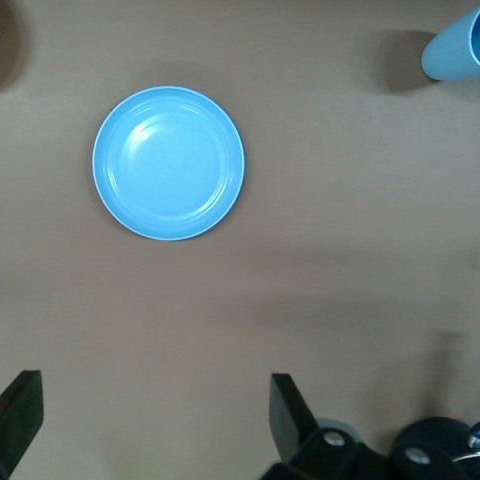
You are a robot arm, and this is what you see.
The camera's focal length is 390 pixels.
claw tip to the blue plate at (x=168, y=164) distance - 390 millimeters
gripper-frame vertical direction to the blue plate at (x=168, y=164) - up
